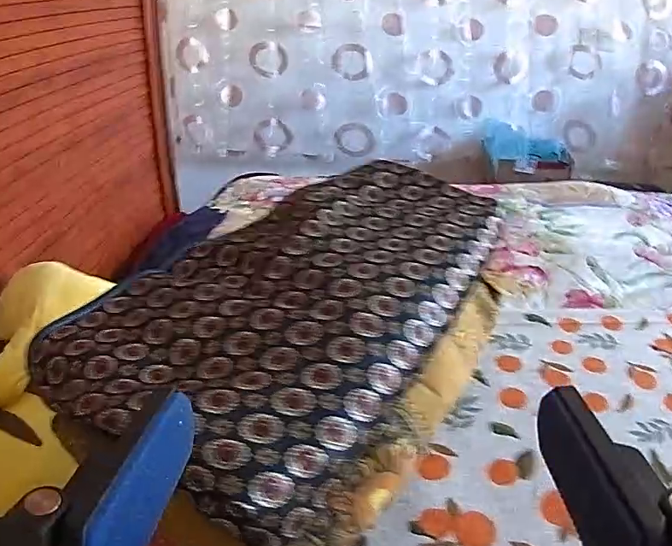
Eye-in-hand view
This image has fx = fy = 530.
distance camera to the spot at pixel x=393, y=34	1.84 metres
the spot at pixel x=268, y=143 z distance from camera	2.08 metres
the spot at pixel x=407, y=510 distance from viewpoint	0.29 metres
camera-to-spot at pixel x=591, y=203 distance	1.32 metres
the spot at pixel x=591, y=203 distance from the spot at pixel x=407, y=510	1.27 metres
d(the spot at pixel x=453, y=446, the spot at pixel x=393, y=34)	1.83 metres
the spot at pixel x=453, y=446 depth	0.32 metres
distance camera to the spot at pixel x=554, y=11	1.73 metres
